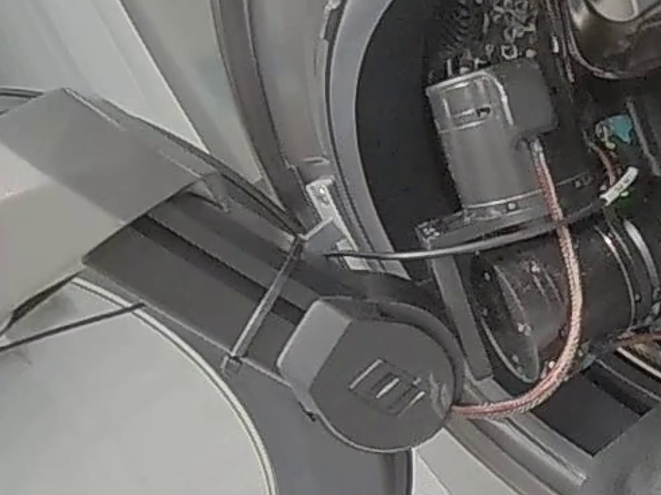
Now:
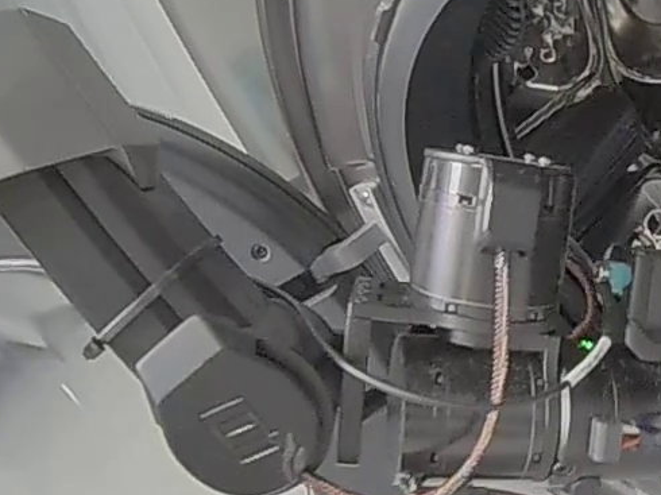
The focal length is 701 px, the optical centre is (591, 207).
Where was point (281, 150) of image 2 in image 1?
[242, 150]
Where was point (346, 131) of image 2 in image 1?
[301, 130]
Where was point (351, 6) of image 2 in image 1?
[302, 4]
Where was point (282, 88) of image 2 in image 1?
[238, 86]
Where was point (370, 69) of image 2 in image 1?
[320, 67]
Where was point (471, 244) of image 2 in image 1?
moved
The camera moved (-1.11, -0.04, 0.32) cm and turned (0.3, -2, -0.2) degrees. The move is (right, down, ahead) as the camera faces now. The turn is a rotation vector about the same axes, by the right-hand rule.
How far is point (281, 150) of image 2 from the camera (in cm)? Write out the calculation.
Match in image 1: (242, 150)
Lens distortion: too large to triangulate
Estimated depth: about 37.9 cm
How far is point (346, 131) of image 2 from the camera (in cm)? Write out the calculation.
Match in image 1: (301, 130)
Lens distortion: too large to triangulate
Estimated depth: about 34.0 cm
